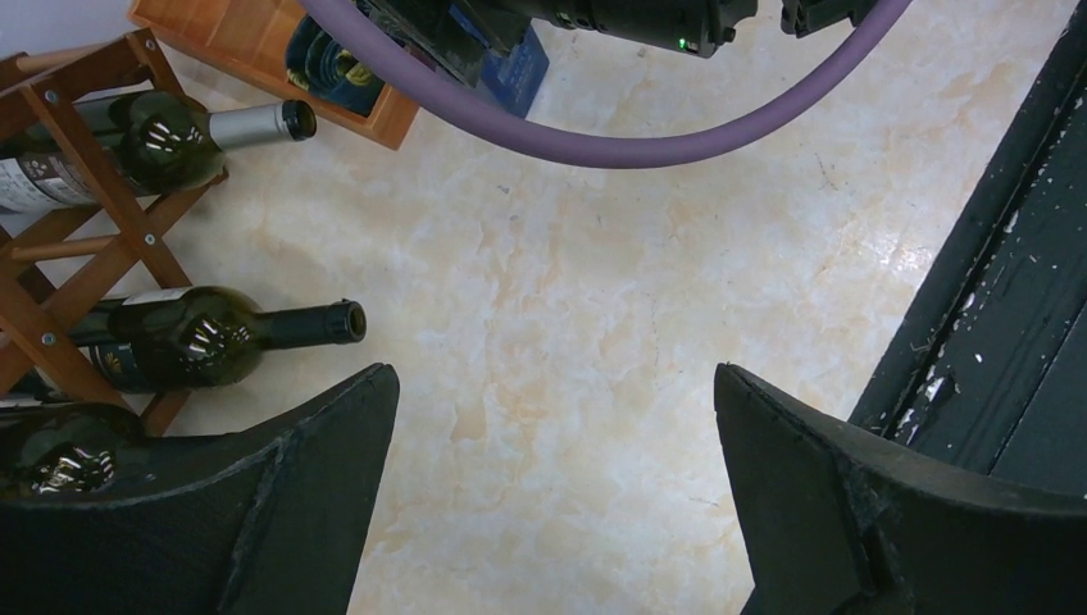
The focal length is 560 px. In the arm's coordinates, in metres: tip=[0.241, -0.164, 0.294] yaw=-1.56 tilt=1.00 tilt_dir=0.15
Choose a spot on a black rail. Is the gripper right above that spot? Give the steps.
Black rail: pixel (1001, 294)
Going straight down, the gripper lands at: (633, 375)
Gap right in the image: about 0.257 m
Gap up in the image: about 0.057 m
Image right, in the arm's axes = (cos(yaw), sin(yaw)) = (cos(-1.56), sin(-1.56)) = (0.011, -1.000)
Image up, in the arm's axes = (-sin(yaw), cos(yaw)) = (1.000, 0.011)
Move = gap right * image right + gap up * image up = 0.257 * (0.011, -1.000) + 0.057 * (1.000, 0.011) = (0.060, -0.256) m
Goal = tip + move = (0.241, -0.164) + (0.060, -0.256) = (0.301, -0.420) m
Length of the move = sqrt(0.060^2 + (-0.256)^2) = 0.263 m
Lined up (within 0.02 m)? 0.263 >= 0.02, so no
